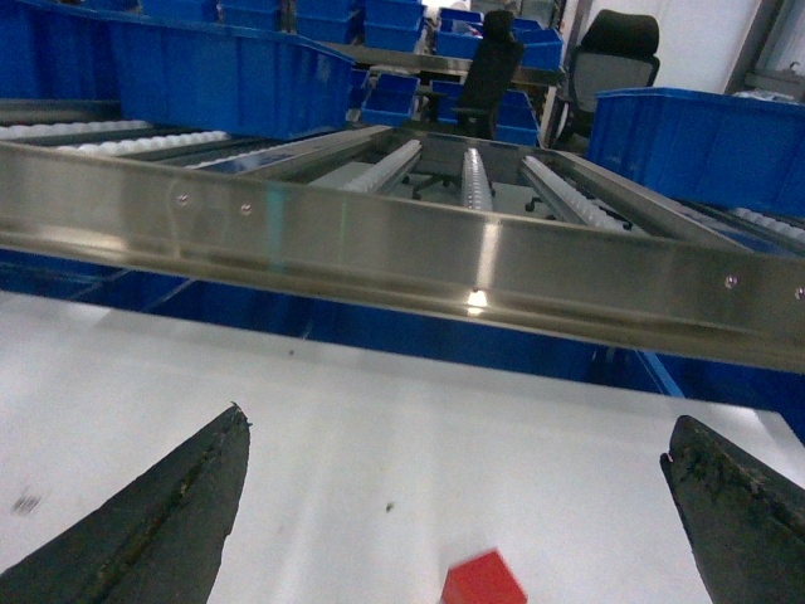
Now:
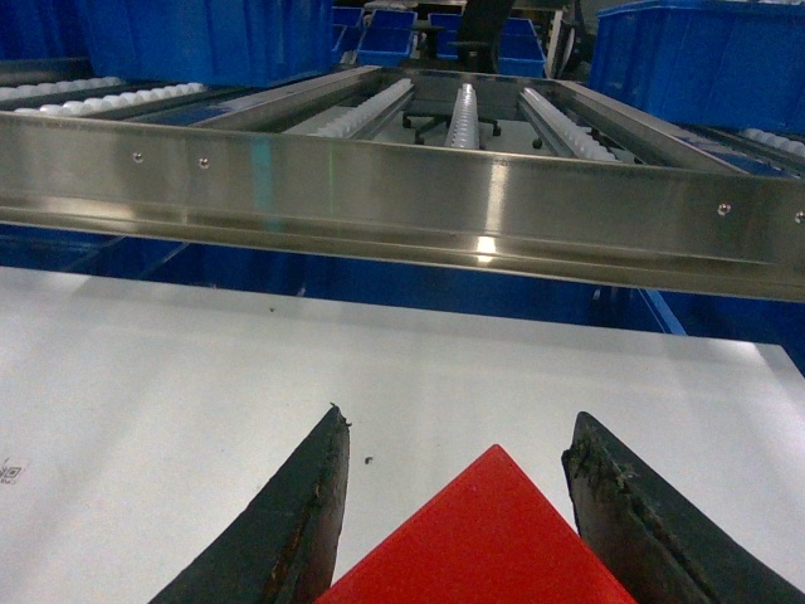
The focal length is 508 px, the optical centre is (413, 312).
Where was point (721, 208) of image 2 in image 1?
[728, 281]
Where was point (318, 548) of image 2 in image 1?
on the gripper
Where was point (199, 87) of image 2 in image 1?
[223, 135]
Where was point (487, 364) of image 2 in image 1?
[501, 417]
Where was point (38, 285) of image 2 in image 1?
[59, 315]
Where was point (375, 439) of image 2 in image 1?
[395, 487]
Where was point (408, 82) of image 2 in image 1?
[417, 143]
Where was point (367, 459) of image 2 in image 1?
[389, 507]
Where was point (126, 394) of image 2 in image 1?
[147, 428]
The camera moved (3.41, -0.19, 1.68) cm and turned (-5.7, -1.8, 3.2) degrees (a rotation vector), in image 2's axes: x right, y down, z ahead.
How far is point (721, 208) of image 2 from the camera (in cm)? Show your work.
Match in image 1: (728, 281)
Lens distortion: small
Corrected for the turn = (728, 281) rotated by (5.7, 1.8, -3.2) degrees = (751, 210)
Shift in x = 751 − 721 = 30 px
Pixels from centre = 751 − 413 = 338 px
Depth = (focal length × move right − pixels from centre × move ahead) / shift = (508 × 3.41 − 338 × 1.68) / 30 = (1732.28 − 567.84) / 30 = 1164.44 / 30 = 38.8 cm
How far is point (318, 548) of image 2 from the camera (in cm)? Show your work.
Match in image 1: it moves with the camera, so can't triangulate
Depth by eye ≈ 7.7 cm
